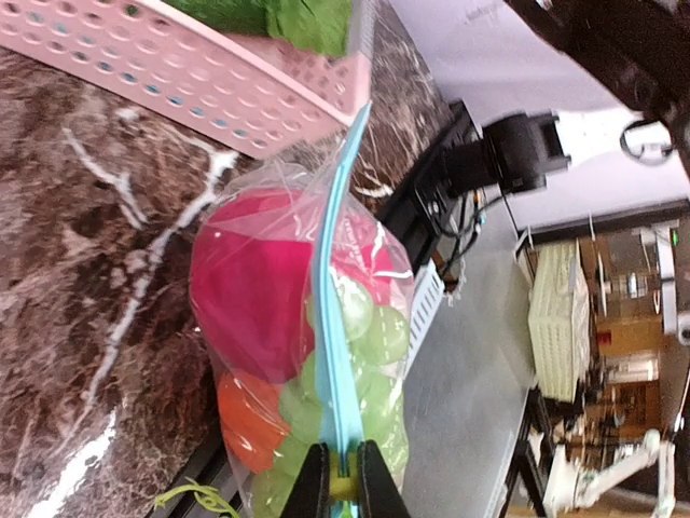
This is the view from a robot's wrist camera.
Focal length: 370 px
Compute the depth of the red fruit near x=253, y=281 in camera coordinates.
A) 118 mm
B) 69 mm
A
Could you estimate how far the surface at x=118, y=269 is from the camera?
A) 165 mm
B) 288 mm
A
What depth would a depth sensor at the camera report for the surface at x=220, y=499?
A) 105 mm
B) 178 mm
B
